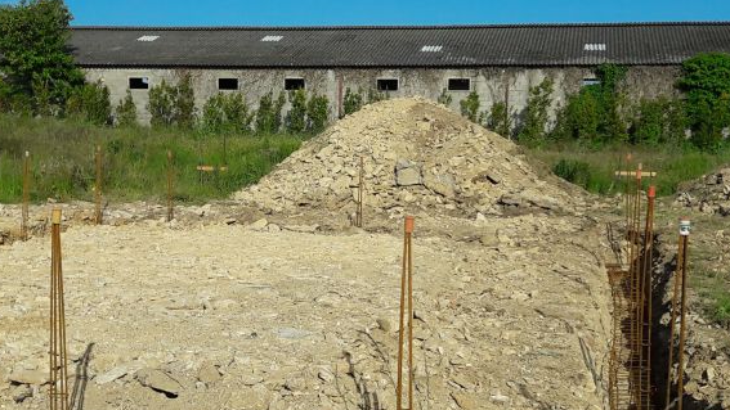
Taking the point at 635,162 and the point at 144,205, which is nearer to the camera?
the point at 144,205

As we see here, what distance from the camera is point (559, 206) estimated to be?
562 inches

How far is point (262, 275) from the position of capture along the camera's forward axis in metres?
8.79

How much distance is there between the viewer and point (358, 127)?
16.2m

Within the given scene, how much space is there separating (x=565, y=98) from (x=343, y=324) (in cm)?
1908

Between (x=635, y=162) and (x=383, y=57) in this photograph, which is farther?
(x=383, y=57)

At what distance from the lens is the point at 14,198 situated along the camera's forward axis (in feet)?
45.1

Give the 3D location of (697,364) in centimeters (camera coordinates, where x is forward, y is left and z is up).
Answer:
(668, -222, -107)

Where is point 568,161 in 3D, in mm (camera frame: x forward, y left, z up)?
(18388, -3712, 792)

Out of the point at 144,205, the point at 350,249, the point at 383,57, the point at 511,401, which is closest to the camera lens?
the point at 511,401

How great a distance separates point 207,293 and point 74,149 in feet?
32.0

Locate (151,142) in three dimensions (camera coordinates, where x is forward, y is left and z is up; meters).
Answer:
(18.57, 4.01, 1.18)

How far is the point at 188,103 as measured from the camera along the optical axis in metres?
25.4

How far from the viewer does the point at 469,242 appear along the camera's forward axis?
1146 cm

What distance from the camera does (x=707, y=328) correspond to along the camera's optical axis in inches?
294

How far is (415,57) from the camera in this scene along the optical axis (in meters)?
26.2

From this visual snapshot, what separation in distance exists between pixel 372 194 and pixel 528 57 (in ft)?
40.9

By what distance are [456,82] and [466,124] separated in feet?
28.8

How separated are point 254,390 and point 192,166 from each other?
1175cm

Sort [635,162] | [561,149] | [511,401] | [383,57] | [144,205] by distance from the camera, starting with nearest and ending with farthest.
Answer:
[511,401]
[144,205]
[635,162]
[561,149]
[383,57]

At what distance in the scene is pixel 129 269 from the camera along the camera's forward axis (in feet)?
29.0

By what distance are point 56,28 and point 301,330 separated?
2176 cm
